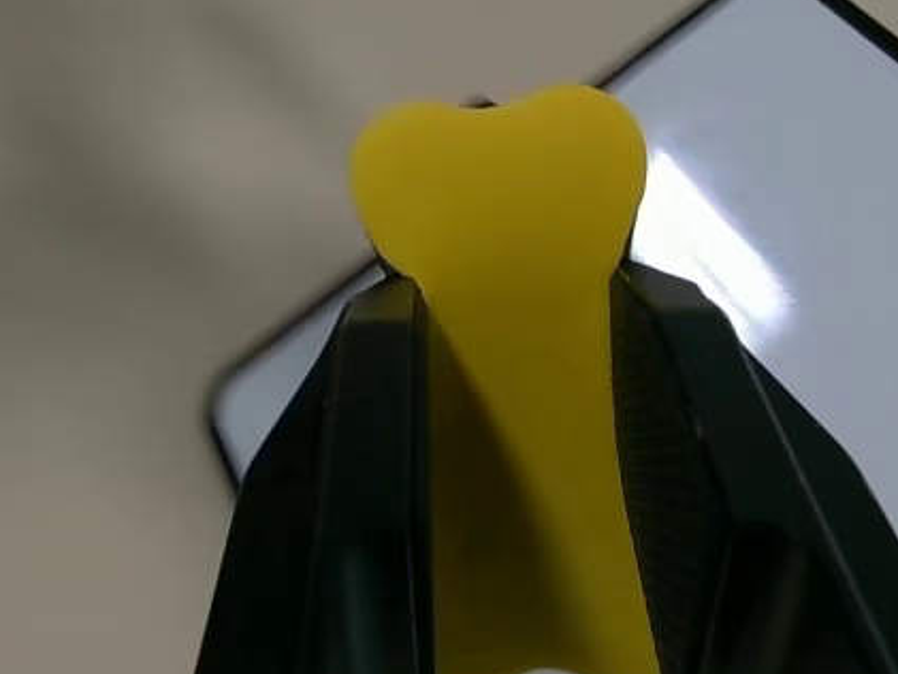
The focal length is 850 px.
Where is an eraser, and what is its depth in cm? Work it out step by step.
Pixel: (502, 225)
Edge pixels: (494, 104), (522, 673)
Span in pixels = √((522 - 494)² + (673 - 104)²) = 570 px
Actual span ≈ 6.4 cm
Depth = focal length × actual span / span in pixels = 850 × 6.4 / 570 = 9.5 cm
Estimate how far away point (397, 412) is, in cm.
6.9
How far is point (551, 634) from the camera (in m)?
0.094
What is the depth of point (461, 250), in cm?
9.7
